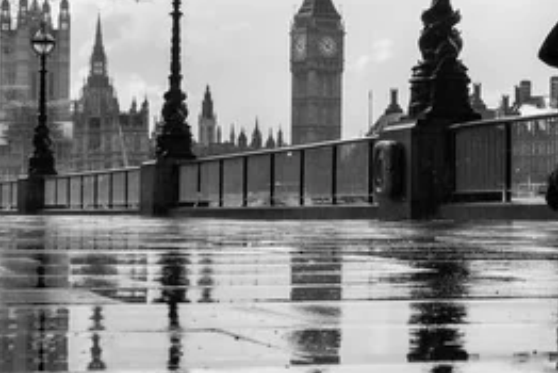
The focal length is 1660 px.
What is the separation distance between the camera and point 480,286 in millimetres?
5881

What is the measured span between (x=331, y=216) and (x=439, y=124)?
15.5 ft

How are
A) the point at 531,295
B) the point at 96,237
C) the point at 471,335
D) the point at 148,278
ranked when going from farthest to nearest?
the point at 96,237
the point at 148,278
the point at 531,295
the point at 471,335

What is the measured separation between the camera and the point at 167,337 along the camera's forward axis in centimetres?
384

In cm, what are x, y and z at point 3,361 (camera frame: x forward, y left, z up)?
(329, 54, -34)

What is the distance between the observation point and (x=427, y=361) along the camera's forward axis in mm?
3276

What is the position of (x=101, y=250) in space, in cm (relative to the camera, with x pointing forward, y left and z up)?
(1011, 107, -39)

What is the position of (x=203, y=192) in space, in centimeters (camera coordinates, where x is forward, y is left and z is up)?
(3509, 158, -13)

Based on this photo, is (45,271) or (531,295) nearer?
(531,295)

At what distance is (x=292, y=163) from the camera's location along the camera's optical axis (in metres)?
30.7

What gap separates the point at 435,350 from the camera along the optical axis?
3495mm

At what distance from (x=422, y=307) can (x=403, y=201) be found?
1826 centimetres

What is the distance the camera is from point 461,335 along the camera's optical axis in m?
3.87

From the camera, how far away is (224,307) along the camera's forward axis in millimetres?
4829

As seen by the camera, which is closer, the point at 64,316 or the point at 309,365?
the point at 309,365

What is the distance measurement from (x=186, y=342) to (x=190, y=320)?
648 mm

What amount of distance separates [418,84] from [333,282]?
17191mm

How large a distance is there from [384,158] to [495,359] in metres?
20.1

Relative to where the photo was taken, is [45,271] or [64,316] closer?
[64,316]

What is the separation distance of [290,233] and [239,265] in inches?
274

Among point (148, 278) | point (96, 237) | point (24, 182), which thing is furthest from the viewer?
point (24, 182)

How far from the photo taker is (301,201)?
98.2ft

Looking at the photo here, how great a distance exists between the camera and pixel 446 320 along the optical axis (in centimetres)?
430
